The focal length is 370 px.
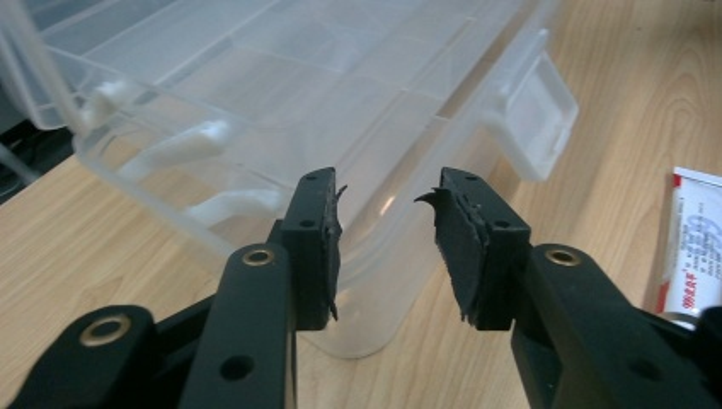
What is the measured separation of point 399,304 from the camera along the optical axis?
0.22 metres

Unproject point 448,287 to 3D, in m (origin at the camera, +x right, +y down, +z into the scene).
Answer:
(0.052, 0.049, 0.218)

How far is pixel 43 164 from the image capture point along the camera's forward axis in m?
1.53

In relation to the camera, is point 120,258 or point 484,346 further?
point 120,258

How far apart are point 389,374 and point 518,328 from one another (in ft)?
0.43

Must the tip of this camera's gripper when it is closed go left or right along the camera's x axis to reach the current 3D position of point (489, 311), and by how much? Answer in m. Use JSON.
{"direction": "right", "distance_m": 0.019}

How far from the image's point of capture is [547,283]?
6.6 cm

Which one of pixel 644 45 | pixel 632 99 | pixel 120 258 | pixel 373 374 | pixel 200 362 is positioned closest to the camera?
pixel 200 362

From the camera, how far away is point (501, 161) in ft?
0.90

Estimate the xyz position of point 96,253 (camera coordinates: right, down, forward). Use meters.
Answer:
(-0.199, 0.036, 0.276)

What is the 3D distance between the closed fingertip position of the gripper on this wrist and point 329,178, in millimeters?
22

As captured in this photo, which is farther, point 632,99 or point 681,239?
point 632,99

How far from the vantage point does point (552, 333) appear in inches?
2.46

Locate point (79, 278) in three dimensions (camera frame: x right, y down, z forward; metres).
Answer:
(-0.202, 0.053, 0.263)

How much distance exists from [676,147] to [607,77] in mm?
93

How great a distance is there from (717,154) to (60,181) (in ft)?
1.74

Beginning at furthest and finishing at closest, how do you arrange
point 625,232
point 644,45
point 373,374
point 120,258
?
point 644,45, point 120,258, point 625,232, point 373,374

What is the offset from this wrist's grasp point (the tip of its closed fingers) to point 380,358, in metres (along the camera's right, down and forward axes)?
(0.001, 0.081, 0.087)

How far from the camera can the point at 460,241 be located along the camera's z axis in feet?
0.30

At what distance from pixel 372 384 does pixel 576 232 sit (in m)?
0.15

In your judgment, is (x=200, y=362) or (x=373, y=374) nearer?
(x=200, y=362)

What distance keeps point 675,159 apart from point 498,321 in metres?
0.26

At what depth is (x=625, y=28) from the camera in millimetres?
363

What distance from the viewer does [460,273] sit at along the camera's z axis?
91 millimetres

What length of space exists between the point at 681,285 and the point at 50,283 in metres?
0.39

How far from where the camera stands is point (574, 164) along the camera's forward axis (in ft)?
0.86

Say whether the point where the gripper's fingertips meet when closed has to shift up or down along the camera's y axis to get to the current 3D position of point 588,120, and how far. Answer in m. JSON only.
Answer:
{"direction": "up", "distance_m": 0.068}
